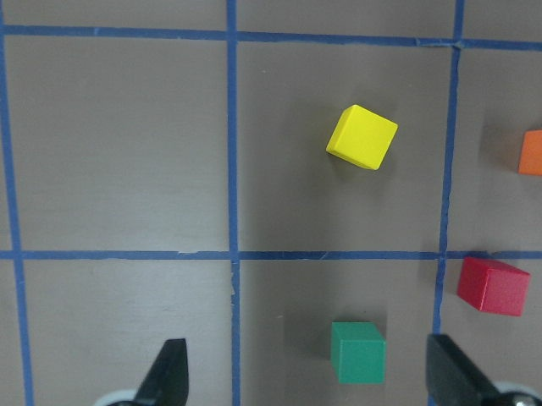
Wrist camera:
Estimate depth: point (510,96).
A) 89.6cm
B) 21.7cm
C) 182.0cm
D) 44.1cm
D
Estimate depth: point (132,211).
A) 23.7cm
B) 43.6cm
B
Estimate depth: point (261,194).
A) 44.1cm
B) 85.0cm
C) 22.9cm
A
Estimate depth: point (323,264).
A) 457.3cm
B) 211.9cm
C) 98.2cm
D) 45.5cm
D
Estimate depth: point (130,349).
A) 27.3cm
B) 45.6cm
B
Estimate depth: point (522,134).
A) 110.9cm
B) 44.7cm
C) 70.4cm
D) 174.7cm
B
